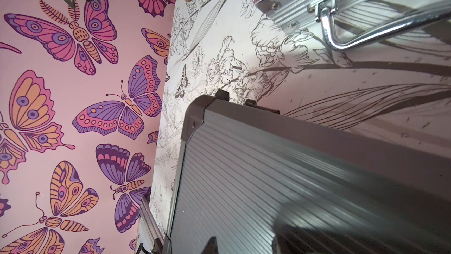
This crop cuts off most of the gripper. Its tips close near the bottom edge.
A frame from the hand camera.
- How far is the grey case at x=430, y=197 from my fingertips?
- approximately 79 millimetres
